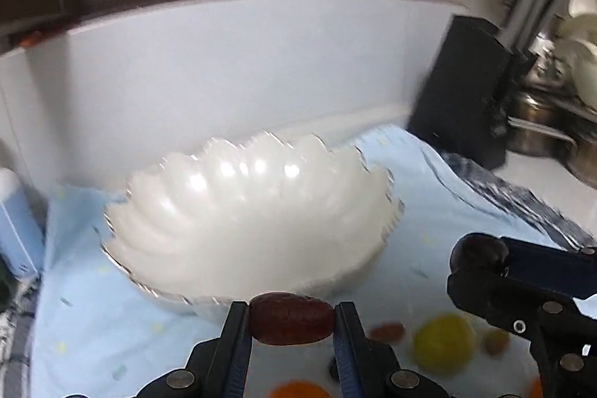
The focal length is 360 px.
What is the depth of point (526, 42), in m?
0.380
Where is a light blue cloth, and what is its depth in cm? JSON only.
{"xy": [108, 326], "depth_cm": 29.1}
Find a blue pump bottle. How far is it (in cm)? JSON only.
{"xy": [3, 214], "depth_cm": 28.5}
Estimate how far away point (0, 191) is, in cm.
28.0
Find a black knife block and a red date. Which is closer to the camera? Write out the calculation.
Black knife block: at (467, 97), depth ≈ 46.0 cm
Red date: at (291, 318), depth ≈ 11.5 cm
Depths: 11.5 < 46.0
Closer to the camera: red date
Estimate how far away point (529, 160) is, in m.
0.546
